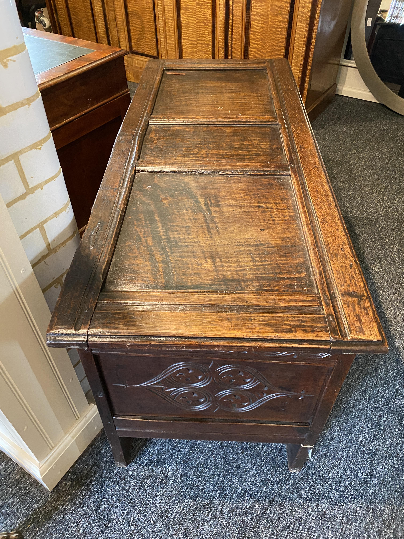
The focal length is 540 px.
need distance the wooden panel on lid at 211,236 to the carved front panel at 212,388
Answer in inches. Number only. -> 13.1
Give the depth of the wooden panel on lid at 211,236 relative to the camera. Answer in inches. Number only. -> 46.8
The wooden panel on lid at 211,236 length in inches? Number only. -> 15.8
